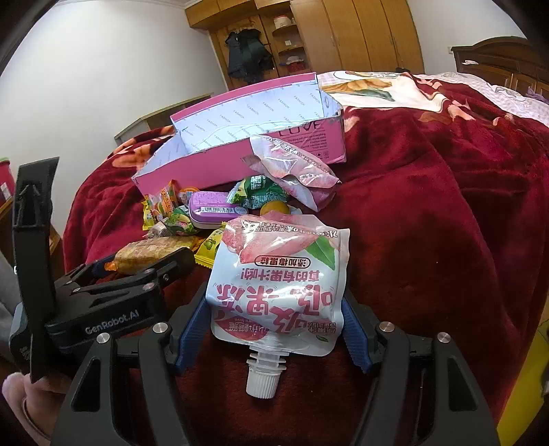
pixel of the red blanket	<446, 223>
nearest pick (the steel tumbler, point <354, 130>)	steel tumbler not found
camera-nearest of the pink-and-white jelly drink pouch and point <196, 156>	the pink-and-white jelly drink pouch
